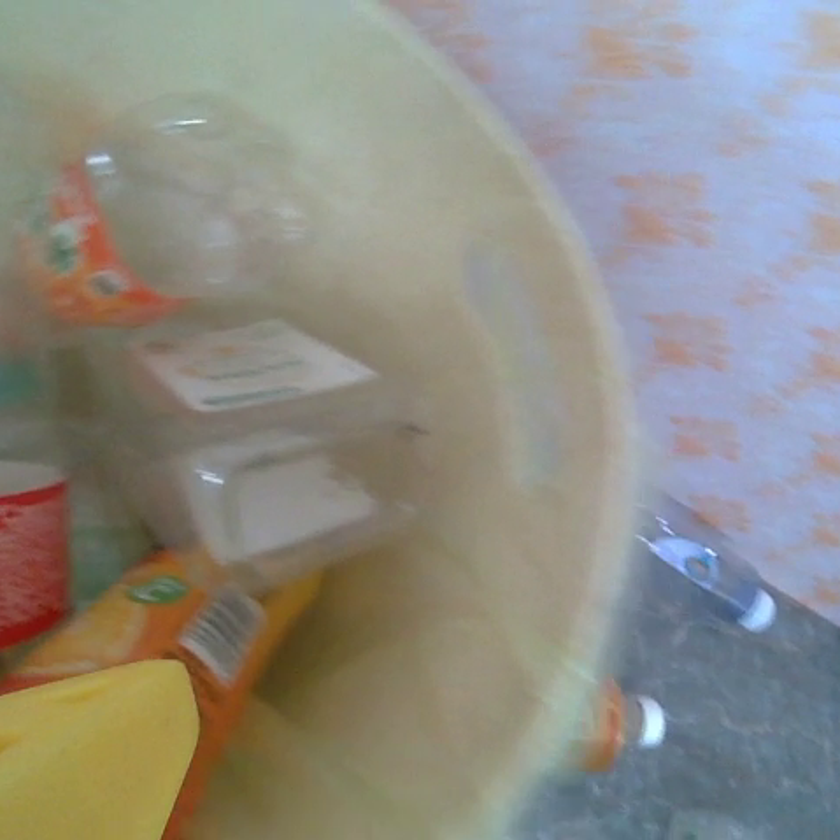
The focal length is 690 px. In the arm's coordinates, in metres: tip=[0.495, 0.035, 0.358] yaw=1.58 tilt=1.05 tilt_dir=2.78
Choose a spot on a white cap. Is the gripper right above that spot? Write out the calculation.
White cap: pixel (653, 735)
Where the gripper would land: (186, 760)
Gap right in the picture ≈ 0.266 m
Gap up in the picture ≈ 0.018 m
Picture right, in the arm's axes = (cos(yaw), sin(yaw)) = (cos(1.58), sin(1.58)) = (-0.009, 1.000)
Picture up, in the arm's axes = (-sin(yaw), cos(yaw)) = (-1.000, -0.009)
Move = gap right × picture right + gap up × picture up = 0.266 × (-0.009, 1.000) + 0.018 × (-1.000, -0.009) = (-0.020, 0.266) m
New position = tip + move = (0.495, 0.035) + (-0.020, 0.266) = (0.475, 0.301) m
Length of the move = √((-0.020)² + 0.266²) = 0.267 m
Lined up (within 0.02 m)? 0.267 ≥ 0.02, so no
